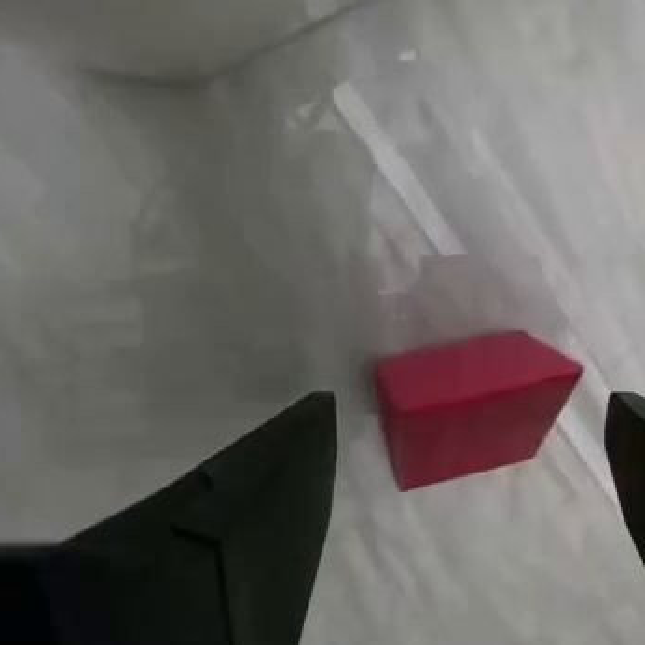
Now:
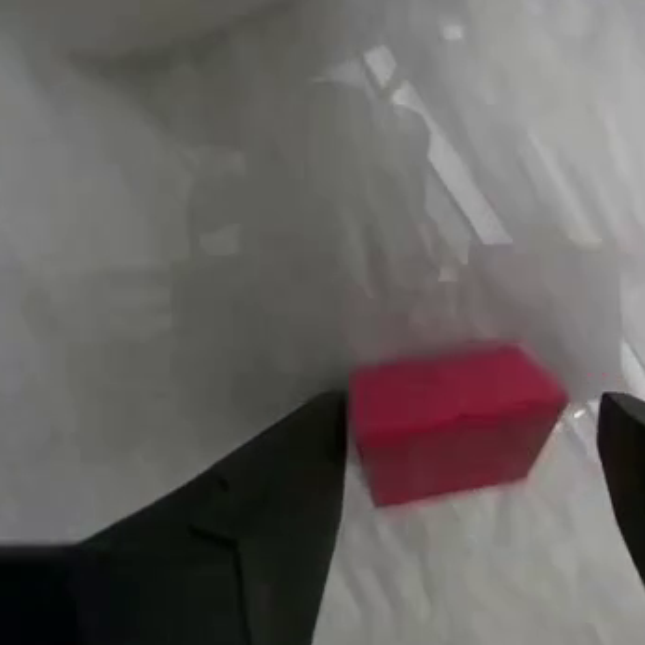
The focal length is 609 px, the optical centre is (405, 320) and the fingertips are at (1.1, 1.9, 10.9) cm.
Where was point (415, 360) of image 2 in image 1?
[430, 346]
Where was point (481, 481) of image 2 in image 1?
[497, 458]
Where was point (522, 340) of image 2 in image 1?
[529, 325]
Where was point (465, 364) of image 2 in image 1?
[477, 349]
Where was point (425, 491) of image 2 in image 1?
[446, 468]
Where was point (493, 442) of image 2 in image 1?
[510, 417]
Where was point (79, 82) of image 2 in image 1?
[104, 104]
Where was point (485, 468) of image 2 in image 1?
[502, 443]
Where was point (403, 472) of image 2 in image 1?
[429, 448]
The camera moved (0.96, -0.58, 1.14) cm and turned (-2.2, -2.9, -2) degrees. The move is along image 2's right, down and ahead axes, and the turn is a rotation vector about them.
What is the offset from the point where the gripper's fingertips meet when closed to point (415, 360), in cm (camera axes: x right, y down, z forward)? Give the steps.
Match in image 1: (430, 346)
Lens distortion: small
With the camera's turn undone = (430, 346) rotated by (2.2, 2.9, 2) degrees = (460, 324)
Disparity in x = 460 - 415 = 45 px
Pixels from centre = 460 - 405 = 55 px
Depth = (focal length × move right - pixels from centre × move ahead) / disparity = (609 × 0.96 - 55 × 1.14) / 45 = (584.64 - 62.7) / 45 = 521.94 / 45 = 11.6 cm
Right of the camera = (x - centre x) × depth / focal length = (415 - 405) × 11.6 / 609 = 0.2 cm
Down from the camera = (y - centre y) × depth / focal length = (360 - 320) × 11.6 / 609 = 0.8 cm
From the fingertips = (right, down, depth) - fingertips = (0.2, 0.8, 11.6) - (1.1, 1.9, 10.9) = (-0.9, -1.1, 0.7) cm
Is that point where the fingertips would close? maybe
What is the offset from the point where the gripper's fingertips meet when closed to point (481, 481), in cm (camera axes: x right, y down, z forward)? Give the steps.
Match in image 1: (497, 458)
Lens distortion: small
With the camera's turn undone = (497, 458) rotated by (2.2, 2.9, 2) degrees = (523, 438)
Disparity in y = 438 - 481 = -43 px
Pixels from centre = 438 - 320 = 118 px
Depth = (focal length × move down - pixels from centre × move ahead) / disparity = (609 × (-0.58) - 118 × 1.14) / (-43) = (-353.22 - 134.52) / (-43) = -487.74 / (-43) = 11.3 cm
Right of the camera = (x - centre x) × depth / focal length = (481 - 405) × 11.3 / 609 = 1.4 cm
Down from the camera = (y - centre y) × depth / focal length = (481 - 320) × 11.3 / 609 = 3.0 cm
From the fingertips = (right, down, depth) - fingertips = (1.4, 3.0, 11.3) - (1.1, 1.9, 10.9) = (0.3, 1.1, 0.4) cm
Is that point where the fingertips would close? maybe
